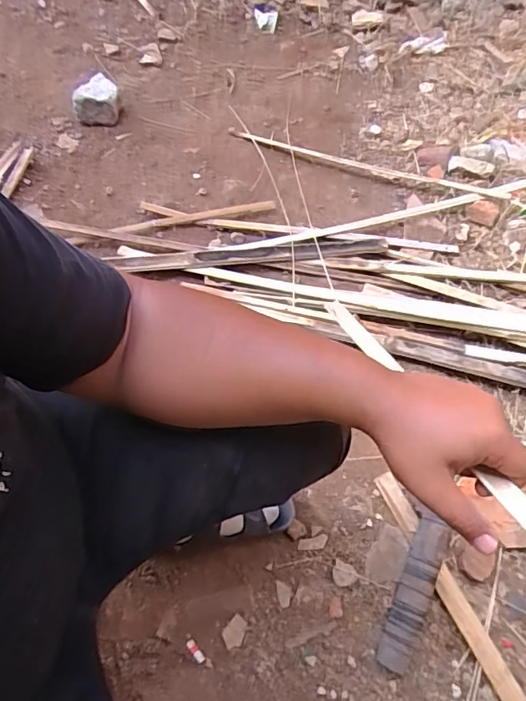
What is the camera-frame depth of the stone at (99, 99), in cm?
127.3
